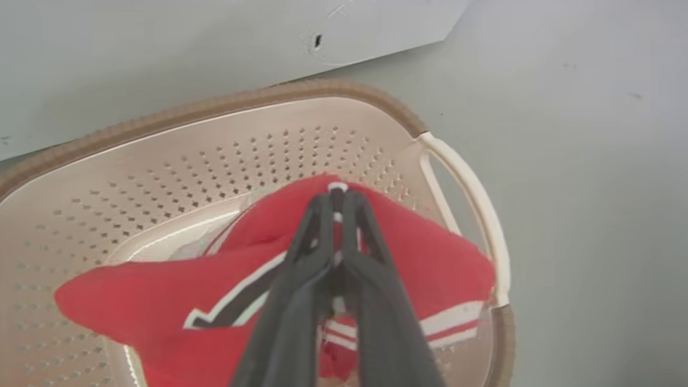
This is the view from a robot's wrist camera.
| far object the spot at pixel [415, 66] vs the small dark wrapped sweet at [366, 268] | not in the image |
| basket position in the image | [173, 117] |
